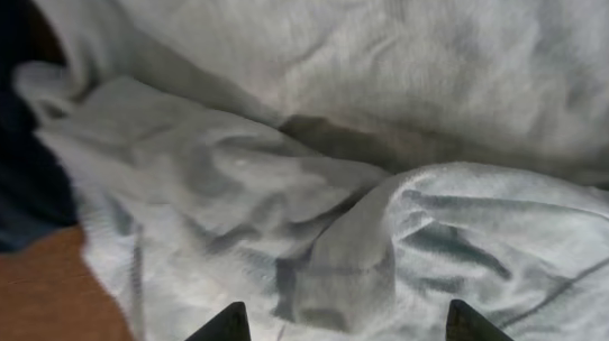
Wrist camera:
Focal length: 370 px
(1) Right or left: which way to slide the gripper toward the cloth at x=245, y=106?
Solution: left
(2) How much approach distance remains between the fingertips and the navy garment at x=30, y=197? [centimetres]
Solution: 4.6 cm
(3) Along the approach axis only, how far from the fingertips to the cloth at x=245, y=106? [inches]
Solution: 2.5 in
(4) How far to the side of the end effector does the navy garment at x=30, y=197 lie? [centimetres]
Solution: left 11.6 cm
